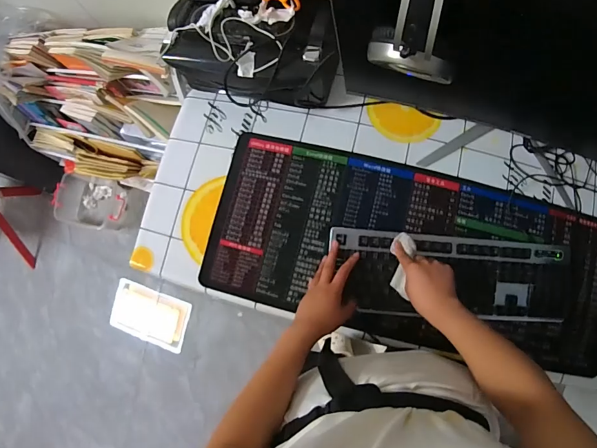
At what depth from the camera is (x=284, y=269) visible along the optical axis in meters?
0.666

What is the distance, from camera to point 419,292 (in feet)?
1.718

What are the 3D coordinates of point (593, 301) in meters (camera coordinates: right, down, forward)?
(0.522, 0.134, 0.552)

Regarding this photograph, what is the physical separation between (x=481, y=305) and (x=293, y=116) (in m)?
0.464

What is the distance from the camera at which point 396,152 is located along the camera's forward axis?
0.664 m

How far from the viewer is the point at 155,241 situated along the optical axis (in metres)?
0.716

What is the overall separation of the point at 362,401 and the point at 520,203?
0.441 metres

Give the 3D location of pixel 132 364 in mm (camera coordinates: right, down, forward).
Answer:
(-724, 610, 1548)

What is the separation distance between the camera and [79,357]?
1.694 metres

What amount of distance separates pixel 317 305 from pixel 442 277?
17.8 cm

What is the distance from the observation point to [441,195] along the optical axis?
0.635 metres

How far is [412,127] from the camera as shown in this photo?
664mm

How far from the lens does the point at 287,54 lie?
58.0cm

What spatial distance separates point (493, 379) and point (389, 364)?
127 mm

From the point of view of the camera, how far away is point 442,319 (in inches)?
19.28

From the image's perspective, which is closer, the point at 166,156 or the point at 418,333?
the point at 418,333

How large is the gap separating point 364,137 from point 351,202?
0.119m

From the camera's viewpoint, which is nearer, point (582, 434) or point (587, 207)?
point (582, 434)

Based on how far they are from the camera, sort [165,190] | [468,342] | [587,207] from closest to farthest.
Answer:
[468,342], [587,207], [165,190]

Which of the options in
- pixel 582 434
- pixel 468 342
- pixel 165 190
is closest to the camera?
pixel 582 434

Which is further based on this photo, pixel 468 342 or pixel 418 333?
pixel 418 333

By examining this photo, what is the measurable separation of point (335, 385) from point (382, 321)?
8.38 inches

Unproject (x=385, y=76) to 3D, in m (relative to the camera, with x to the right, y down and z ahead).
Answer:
(0.143, -0.243, 0.617)
